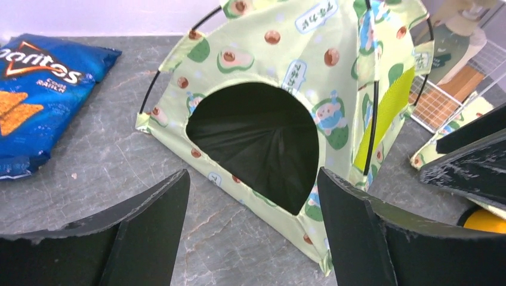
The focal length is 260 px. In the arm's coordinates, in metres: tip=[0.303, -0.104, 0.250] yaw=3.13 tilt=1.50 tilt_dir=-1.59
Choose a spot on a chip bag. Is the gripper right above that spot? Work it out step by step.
Chip bag: at (53, 68)
Spot straight below the gripper: (230, 261)
Offset right in the image ~ -0.307 m
Offset up in the image ~ 0.268 m
Image right, in the arm's axes = (cos(yaw), sin(yaw)) = (cos(3.13), sin(3.13)) = (-1.000, 0.012)
Image up, in the arm's axes = (-sin(yaw), cos(yaw)) = (-0.012, -1.000)
Move = offset right * image right + offset up * image up = -0.307 * (-1.000, 0.012) + 0.268 * (-0.012, -1.000) = (0.304, -0.272) m
New position = tip + move = (0.303, -0.104) + (0.304, -0.272) = (0.607, -0.376) m
Length of the move = sqrt(0.304**2 + (-0.272)**2) = 0.408 m
Lined up (within 0.02 m)? 0.408 >= 0.02, so no
